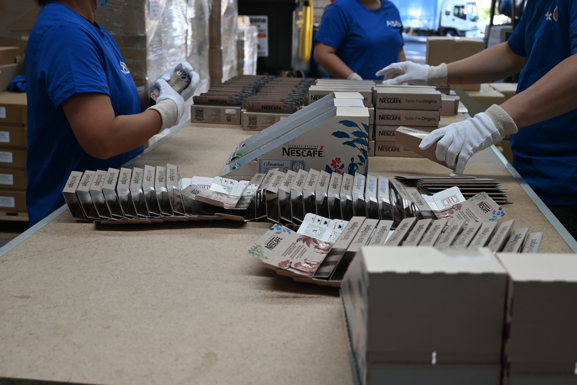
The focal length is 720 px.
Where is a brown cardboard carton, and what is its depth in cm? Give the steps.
Position in the image: (407, 99)
Opposite edges: (377, 97), (440, 100)
Apparent size = sqrt((440 - 377)^2 + (100 - 97)^2) = 63 px
Physical size: about 17.4 cm
Distance = focal length * physical size / apparent size = 720 * 17.4 / 63 = 198.9 cm
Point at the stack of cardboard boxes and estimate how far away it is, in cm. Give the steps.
Position in the image: (404, 115)
Opposite edges: (374, 154), (430, 86)
Apparent size = sqrt((430 - 374)^2 + (154 - 86)^2) = 88 px
Physical size: about 24.1 cm
Distance = focal length * physical size / apparent size = 720 * 24.1 / 88 = 197.2 cm
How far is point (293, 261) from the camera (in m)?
1.332
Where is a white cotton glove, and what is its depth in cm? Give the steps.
Position in the image: (469, 137)
Opposite edges: (420, 148), (511, 118)
Apparent size = sqrt((511 - 420)^2 + (148 - 118)^2) = 96 px
Physical size: about 22.7 cm
Distance = focal length * physical size / apparent size = 720 * 22.7 / 96 = 170.2 cm
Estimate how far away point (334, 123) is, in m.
1.661
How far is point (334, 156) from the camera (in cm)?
168.4
